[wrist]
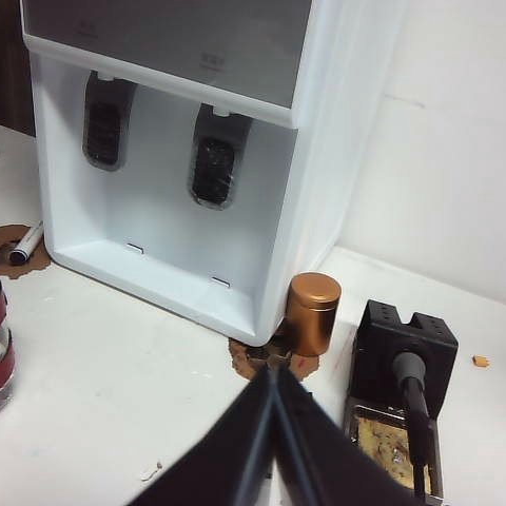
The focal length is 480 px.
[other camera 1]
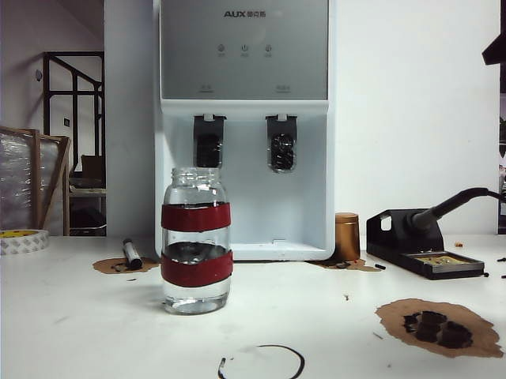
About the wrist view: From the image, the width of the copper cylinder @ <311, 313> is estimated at 4.4 centimetres.
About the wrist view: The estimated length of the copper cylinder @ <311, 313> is 7.7 centimetres.
